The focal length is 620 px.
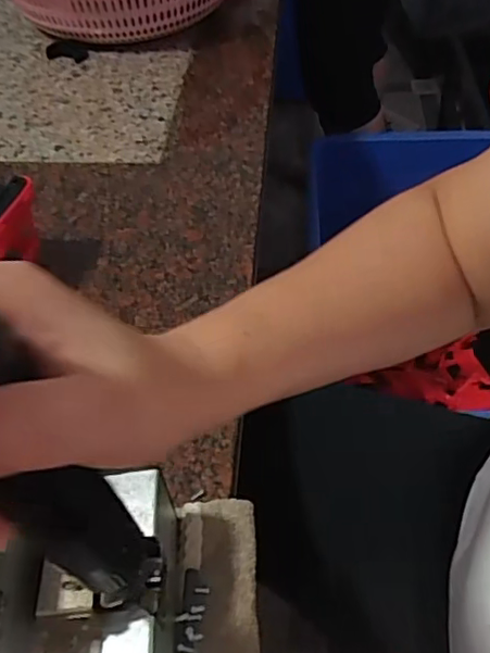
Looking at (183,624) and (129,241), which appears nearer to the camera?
(183,624)

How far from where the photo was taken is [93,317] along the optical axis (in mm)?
204

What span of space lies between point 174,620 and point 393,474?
0.637 ft

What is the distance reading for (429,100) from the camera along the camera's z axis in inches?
77.16

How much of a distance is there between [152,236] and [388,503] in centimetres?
32.3

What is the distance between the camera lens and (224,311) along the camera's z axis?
0.903ft

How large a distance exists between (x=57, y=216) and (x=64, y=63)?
0.318 meters

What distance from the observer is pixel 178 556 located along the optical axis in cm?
39.9

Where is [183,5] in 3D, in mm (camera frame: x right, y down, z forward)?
(-82, -423, 801)

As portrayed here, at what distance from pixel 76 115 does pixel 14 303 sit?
623 mm

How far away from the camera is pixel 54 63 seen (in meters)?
0.825

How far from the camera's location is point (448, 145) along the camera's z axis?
1.091m

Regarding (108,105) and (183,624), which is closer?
(183,624)

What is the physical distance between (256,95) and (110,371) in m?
0.644

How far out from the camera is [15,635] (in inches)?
11.81

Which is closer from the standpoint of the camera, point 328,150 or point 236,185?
point 236,185

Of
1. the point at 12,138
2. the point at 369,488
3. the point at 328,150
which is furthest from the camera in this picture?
the point at 328,150

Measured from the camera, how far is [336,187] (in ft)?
3.551

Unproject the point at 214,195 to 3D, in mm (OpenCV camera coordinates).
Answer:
(-31, -136, 637)

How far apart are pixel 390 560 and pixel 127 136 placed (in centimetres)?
52.0

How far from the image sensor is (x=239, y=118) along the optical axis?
727 millimetres

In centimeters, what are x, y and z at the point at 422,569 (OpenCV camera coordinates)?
(13.1, 17.9, 46.6)

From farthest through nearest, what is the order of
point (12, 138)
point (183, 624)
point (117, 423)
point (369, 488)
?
point (12, 138)
point (369, 488)
point (183, 624)
point (117, 423)
